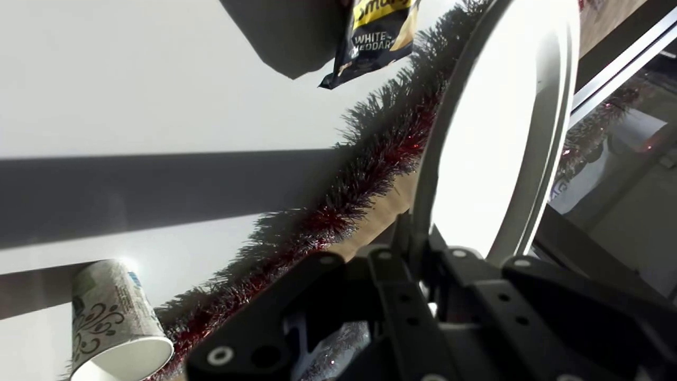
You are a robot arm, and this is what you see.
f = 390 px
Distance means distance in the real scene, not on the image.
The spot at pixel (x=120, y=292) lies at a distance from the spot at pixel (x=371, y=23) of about 35.4 cm.
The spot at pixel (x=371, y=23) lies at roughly 34.5 cm from the camera.
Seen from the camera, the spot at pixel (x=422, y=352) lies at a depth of 7.7 cm.
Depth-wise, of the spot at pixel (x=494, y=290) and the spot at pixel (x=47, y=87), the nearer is the spot at pixel (x=494, y=290).
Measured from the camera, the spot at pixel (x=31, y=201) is 34.0 cm away.
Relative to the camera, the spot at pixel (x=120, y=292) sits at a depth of 38.7 cm.
